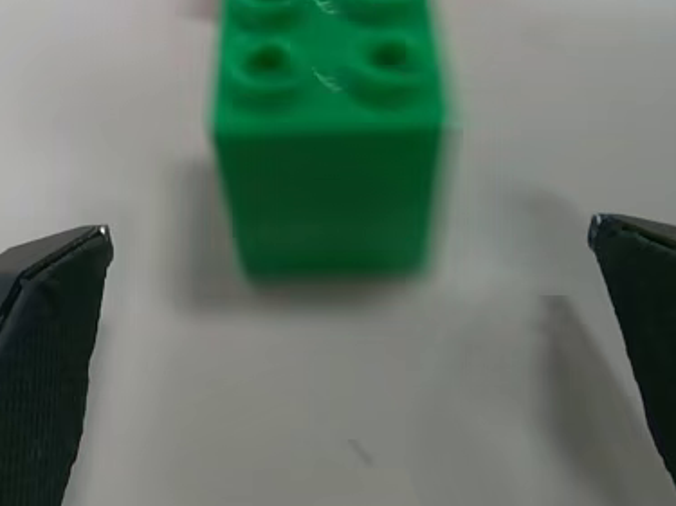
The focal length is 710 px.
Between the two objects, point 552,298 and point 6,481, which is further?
point 552,298

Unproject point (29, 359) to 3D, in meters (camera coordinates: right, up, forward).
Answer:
(-0.031, -0.011, 0.070)

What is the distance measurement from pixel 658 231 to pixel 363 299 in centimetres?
4.2

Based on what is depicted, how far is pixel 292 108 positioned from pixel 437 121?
1.8cm

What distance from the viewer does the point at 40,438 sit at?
2.84 inches

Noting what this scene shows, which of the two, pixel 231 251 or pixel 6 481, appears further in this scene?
pixel 231 251

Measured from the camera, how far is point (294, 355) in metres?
0.105

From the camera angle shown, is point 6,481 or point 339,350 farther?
point 339,350

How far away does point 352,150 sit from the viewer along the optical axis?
0.090 meters

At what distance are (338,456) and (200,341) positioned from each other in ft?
0.086

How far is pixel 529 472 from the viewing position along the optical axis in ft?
0.316

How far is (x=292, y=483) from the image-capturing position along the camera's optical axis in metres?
0.095

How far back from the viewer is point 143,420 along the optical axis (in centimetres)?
9.8

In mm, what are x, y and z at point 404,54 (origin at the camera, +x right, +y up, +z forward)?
(9, 26, 94)

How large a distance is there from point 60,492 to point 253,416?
0.095ft

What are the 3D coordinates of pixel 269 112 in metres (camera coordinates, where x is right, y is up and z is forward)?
(-0.009, 0.018, 0.089)

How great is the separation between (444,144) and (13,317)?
5.5cm

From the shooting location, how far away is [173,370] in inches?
4.04

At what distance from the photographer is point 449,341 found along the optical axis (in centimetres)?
10.7

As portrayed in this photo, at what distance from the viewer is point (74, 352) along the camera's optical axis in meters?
0.084
